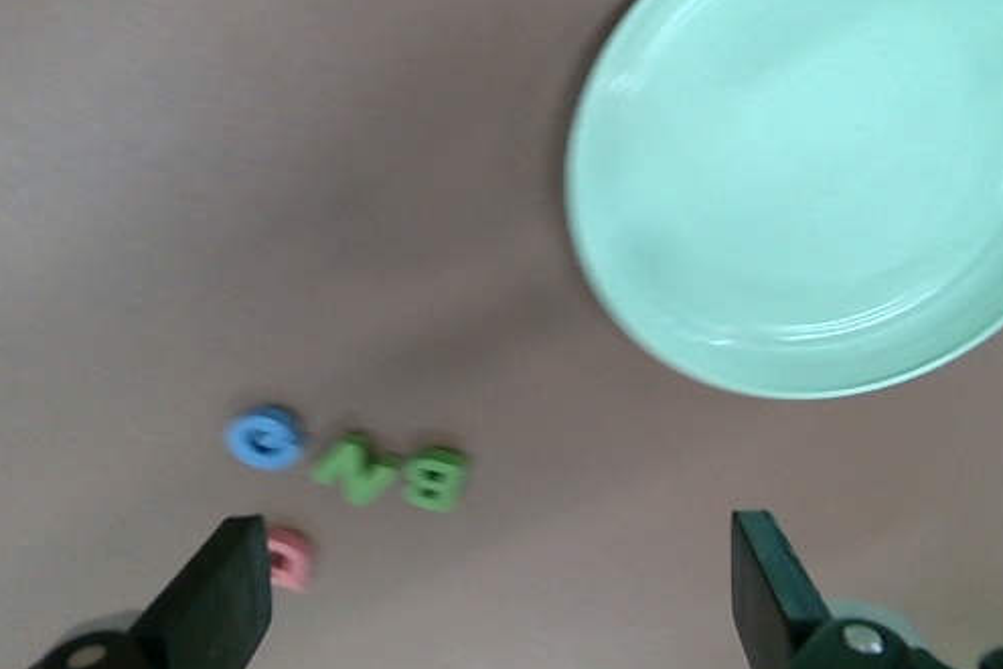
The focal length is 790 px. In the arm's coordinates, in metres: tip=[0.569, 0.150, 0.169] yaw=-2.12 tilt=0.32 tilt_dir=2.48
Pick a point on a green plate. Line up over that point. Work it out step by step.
Green plate: at (847, 138)
Going straight down, the gripper lands at: (535, 209)
Offset right in the picture ≈ 0.120 m
Offset up in the picture ≈ 0.031 m
Picture right, in the arm's axes = (cos(yaw), sin(yaw)) = (cos(-2.12), sin(-2.12)) = (-0.522, -0.853)
Picture up, in the arm's axes = (-sin(yaw), cos(yaw)) = (0.853, -0.522)
Move = offset right × picture right + offset up × picture up = 0.120 × (-0.522, -0.853) + 0.031 × (0.853, -0.522) = (-0.036, -0.119) m
Goal = tip + move = (0.569, 0.150) + (-0.036, -0.119) = (0.533, 0.031) m
Length of the move = √((-0.036)² + (-0.119)²) = 0.124 m
Already lined up (within 0.02 m)? 0.124 ≥ 0.02, so no
